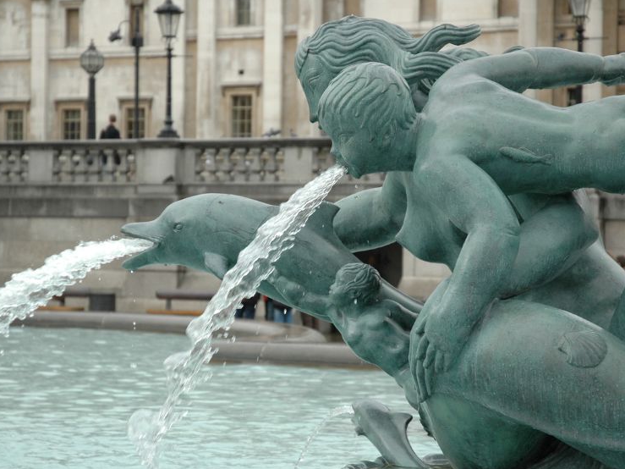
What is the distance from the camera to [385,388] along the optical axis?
1046 centimetres

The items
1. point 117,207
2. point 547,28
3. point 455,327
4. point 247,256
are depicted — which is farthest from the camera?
point 547,28

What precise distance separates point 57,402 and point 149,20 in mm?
43753

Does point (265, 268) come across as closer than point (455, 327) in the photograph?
No

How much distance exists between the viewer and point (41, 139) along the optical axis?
53.9m

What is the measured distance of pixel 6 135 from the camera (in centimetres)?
5531

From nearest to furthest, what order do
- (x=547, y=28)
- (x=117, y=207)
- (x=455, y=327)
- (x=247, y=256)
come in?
1. (x=455, y=327)
2. (x=247, y=256)
3. (x=117, y=207)
4. (x=547, y=28)

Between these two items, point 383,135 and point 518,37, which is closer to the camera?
point 383,135

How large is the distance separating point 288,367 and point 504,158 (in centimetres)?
761

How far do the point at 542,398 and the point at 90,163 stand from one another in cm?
2336

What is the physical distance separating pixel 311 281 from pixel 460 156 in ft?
3.61

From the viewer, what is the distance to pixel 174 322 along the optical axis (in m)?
15.9

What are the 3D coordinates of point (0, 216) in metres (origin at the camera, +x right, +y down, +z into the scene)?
(-6.00, -0.35, 27.26)

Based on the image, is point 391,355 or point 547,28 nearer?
point 391,355

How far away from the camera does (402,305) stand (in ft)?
16.6

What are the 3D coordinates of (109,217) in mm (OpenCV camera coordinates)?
(-3744, -304, 26147)

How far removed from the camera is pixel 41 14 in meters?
54.3

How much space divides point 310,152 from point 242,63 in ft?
92.1

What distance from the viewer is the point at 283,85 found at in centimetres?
5051

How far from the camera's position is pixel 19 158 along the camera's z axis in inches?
1083

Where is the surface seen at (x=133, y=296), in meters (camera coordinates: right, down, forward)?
(-3.17, 1.10, 25.03)

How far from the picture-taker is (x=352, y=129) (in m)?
4.37

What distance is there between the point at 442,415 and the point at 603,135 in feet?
3.24
